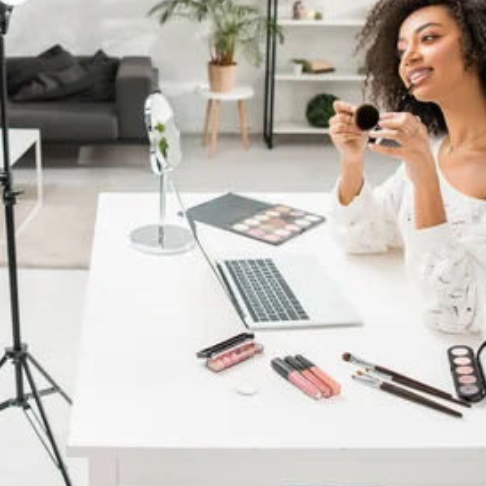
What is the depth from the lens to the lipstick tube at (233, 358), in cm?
110.8
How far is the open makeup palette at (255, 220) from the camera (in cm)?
166.4
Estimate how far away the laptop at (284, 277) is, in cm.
131.0
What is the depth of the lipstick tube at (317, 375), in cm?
106.3
